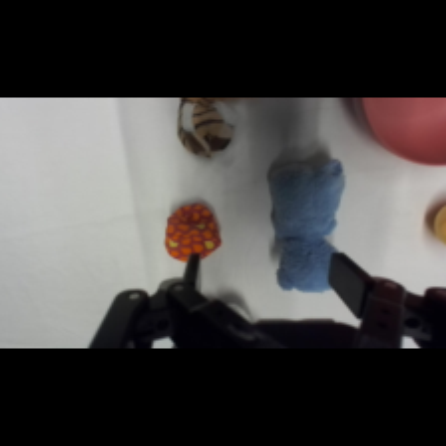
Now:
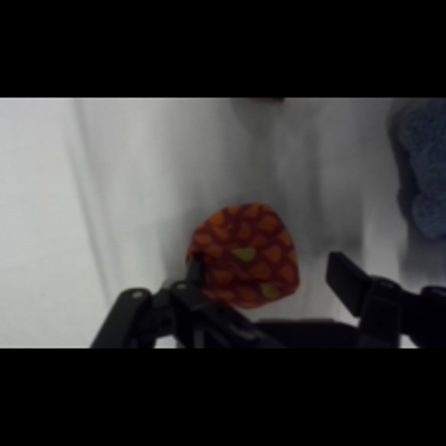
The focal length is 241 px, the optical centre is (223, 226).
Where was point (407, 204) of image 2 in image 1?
[275, 218]
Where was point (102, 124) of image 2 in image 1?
[107, 154]
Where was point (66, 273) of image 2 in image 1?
[82, 236]
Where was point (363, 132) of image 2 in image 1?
[255, 178]
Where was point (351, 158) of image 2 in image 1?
[248, 191]
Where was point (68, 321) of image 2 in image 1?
[83, 263]
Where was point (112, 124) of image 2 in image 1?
[113, 154]
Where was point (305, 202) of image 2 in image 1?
[222, 211]
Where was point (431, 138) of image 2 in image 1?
[275, 193]
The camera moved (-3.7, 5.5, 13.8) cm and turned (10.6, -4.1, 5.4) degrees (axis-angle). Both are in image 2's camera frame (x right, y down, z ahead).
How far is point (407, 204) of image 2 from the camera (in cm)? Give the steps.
In image 1: (275, 218)
Lens distortion: small
With the camera's turn undone = (275, 218) rotated by (-10.6, 4.1, -5.4) degrees = (295, 257)
Disparity in x = 295 - 407 = -112 px
Pixels from centre = 295 - 223 = 72 px
Depth = (focal length * move right - pixels from centre * move ahead) / disparity = (241 * (-3.7) - 72 * 13.8) / (-112) = (-891.7 - 993.6) / (-112) = -1885.3 / (-112) = 16.8 cm
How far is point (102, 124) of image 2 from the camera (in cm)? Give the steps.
In image 1: (107, 154)
Lens distortion: small
With the camera's turn undone = (107, 154) rotated by (-10.6, 4.1, -5.4) degrees = (127, 212)
Disparity in y = 212 - 124 = 88 px
Pixels from centre = 212 - 226 = -14 px
Depth = (focal length * move down - pixels from centre * move ahead) / disparity = (241 * 5.5 - (-14) * 13.8) / 88 = (1325.5 - (-193.2)) / 88 = 1518.7 / 88 = 17.3 cm
